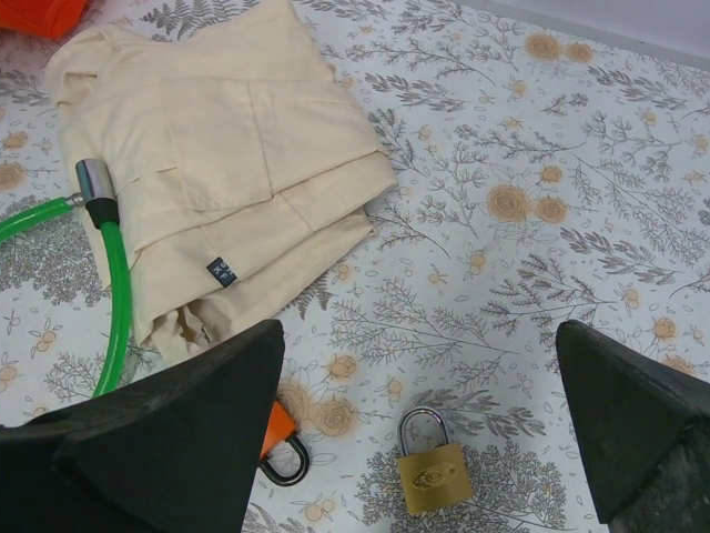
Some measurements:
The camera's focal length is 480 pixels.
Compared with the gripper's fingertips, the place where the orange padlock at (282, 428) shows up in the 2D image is lower.
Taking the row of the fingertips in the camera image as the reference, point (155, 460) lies below it.
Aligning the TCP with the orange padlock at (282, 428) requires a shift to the left.
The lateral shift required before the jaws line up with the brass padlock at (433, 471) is 0.8 centimeters right.
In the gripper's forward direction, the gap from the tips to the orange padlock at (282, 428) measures 5.3 centimeters.
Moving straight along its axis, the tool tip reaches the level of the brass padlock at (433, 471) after 2.9 centimeters.
